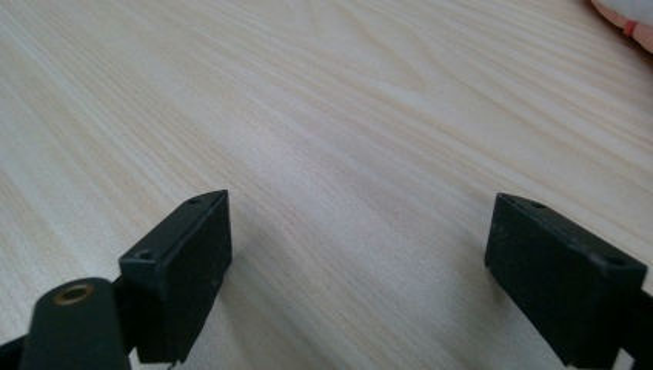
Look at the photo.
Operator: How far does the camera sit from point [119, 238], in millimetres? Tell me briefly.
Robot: Point [119, 238] lies at roughly 107 millimetres from the camera.
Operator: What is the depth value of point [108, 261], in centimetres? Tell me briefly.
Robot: Point [108, 261] is at a depth of 10.3 centimetres.
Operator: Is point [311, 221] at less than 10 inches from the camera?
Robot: yes
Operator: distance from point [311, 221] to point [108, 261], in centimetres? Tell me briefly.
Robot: A string stretched from point [311, 221] to point [108, 261] would measure 6.4 centimetres.
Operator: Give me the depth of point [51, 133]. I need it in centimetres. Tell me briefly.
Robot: Point [51, 133] has a depth from the camera of 12.7 centimetres.
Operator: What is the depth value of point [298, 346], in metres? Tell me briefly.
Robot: The estimated depth of point [298, 346] from the camera is 0.091 metres.
